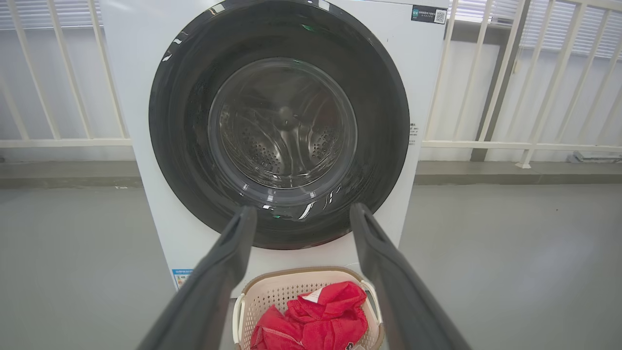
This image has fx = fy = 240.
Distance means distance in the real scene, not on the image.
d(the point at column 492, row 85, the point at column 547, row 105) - 40 centimetres
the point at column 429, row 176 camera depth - 145 centimetres
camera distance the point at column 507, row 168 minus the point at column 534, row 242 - 62 centimetres
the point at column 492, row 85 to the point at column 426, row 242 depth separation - 55 centimetres
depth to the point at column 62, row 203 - 116 centimetres
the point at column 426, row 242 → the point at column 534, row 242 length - 47 centimetres
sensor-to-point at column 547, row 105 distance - 150 centimetres
